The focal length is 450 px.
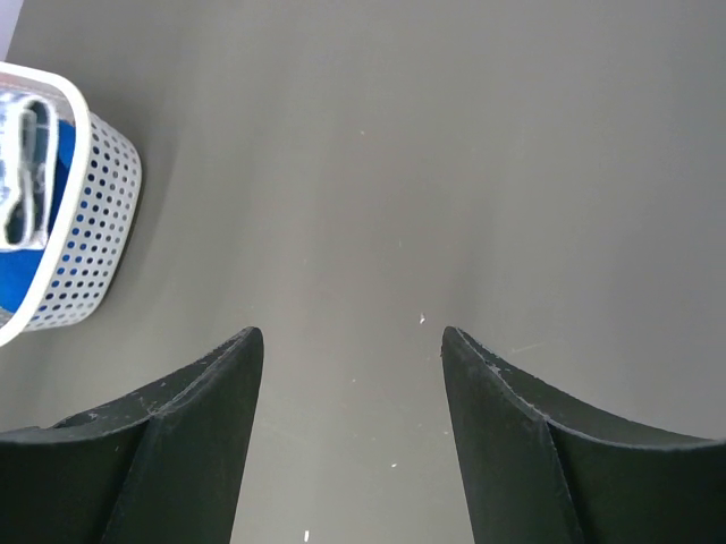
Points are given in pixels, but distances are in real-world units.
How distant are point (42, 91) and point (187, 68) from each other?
126 mm

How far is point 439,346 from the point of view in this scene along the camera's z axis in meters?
0.32

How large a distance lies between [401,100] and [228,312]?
0.23 meters

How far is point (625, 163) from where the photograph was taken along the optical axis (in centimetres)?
29.1

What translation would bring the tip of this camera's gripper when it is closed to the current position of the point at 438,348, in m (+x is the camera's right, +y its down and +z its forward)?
(0.058, 0.032, 0.168)

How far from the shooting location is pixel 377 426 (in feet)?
1.07

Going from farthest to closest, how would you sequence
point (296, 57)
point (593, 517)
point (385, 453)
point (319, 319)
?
point (296, 57) > point (319, 319) > point (385, 453) > point (593, 517)

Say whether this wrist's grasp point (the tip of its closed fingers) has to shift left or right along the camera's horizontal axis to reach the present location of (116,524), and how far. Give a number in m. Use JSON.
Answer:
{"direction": "left", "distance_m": 0.031}

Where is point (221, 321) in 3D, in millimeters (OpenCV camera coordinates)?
(-122, 39, 383)

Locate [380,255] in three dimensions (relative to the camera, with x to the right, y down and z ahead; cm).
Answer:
(1.4, -1.6, 34.1)

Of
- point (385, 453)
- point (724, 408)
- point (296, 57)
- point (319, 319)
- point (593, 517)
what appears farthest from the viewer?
point (296, 57)

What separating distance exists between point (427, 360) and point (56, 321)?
12.99 inches

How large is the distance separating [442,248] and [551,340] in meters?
0.10

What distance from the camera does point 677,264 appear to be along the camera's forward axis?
0.897 ft

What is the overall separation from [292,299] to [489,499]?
281mm

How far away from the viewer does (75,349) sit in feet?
1.44

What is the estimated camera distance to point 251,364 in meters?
0.13

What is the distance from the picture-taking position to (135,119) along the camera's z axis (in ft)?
1.48

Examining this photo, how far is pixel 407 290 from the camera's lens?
13.00 inches

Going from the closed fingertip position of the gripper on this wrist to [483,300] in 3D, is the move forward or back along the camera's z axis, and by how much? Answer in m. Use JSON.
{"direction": "forward", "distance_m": 0.162}

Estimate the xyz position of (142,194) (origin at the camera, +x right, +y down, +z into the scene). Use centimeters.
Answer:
(-21.7, -8.0, 43.4)

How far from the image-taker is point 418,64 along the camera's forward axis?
351 millimetres

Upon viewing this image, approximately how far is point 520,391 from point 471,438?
26mm

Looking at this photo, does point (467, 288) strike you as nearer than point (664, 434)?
No

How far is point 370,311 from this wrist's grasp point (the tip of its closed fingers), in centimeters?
19.0

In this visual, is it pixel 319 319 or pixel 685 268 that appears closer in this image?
pixel 685 268
